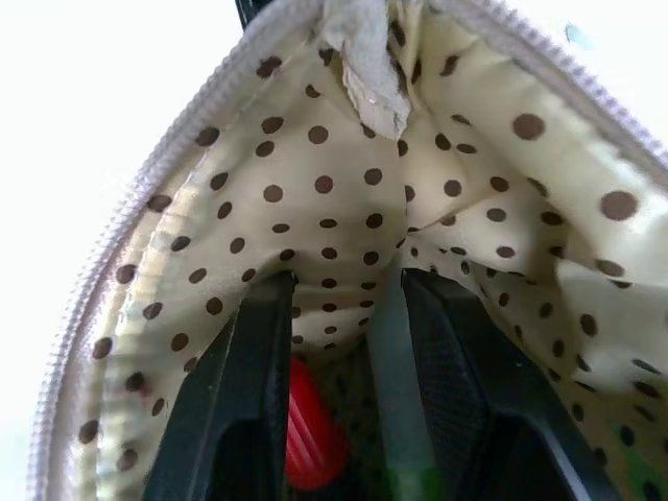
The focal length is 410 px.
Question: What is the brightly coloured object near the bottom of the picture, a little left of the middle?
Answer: It is a smooth red object with a rounded end, possibly a marker or its cap.

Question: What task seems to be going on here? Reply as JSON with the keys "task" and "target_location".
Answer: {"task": "reaching into an open pouch, apparently to pick up or put down an item", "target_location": "inside the pouch"}

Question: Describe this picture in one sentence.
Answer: Two dark gripper fingers reach into an open zippered pouch with a cream lining covered in brown polka dots, where a red object and a pale greenish object can be seen.

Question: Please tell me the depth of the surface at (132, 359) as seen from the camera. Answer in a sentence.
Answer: The distance between the camera and the surface at (132, 359) comes out to 72 millimeters.

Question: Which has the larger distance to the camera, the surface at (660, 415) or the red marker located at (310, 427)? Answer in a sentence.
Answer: Depth comparison of the surface at (660, 415) and the red marker located at (310, 427): the farther is the red marker located at (310, 427).

